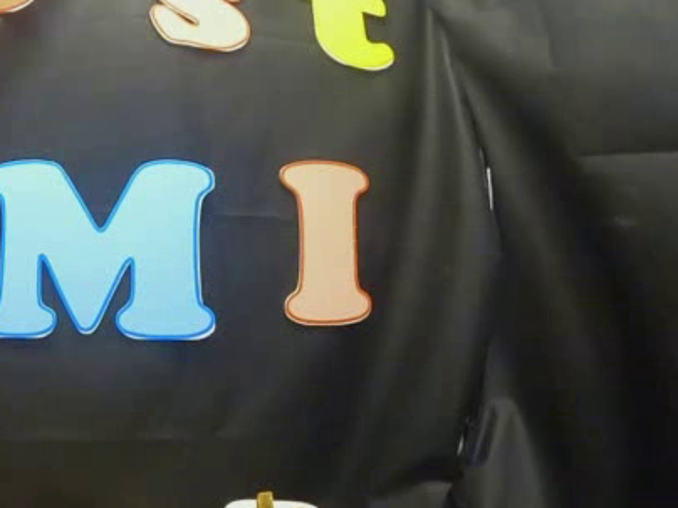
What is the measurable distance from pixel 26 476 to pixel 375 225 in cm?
77.9

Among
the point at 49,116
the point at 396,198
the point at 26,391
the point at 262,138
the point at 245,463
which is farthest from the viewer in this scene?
the point at 396,198

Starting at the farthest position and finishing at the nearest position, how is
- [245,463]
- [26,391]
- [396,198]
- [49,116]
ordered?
[396,198] → [245,463] → [49,116] → [26,391]

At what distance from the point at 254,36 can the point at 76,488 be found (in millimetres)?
977

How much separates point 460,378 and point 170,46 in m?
0.846

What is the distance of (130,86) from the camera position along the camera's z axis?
2.729 feet

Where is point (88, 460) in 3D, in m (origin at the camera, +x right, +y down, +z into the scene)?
(-0.369, 0.366, 0.708)

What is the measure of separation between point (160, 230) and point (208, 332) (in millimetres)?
199

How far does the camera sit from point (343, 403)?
3.082 feet

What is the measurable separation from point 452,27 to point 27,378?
1.205 m

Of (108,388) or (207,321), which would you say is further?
(207,321)

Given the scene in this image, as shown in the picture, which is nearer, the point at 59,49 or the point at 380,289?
the point at 59,49

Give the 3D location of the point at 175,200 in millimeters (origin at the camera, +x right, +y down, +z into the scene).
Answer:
(-255, -98, 828)

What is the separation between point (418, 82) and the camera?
113.3 centimetres

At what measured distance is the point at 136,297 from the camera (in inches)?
30.55

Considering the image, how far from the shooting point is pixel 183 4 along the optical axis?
92.0 centimetres

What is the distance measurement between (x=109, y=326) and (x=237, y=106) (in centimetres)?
48.7

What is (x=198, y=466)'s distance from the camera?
797 millimetres

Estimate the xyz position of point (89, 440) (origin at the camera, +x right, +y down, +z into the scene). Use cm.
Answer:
(-36.8, 32.7, 71.4)

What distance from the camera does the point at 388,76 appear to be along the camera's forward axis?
1.100m

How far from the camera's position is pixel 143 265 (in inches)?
31.02

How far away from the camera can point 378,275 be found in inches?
39.21

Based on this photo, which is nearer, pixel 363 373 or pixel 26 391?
pixel 26 391
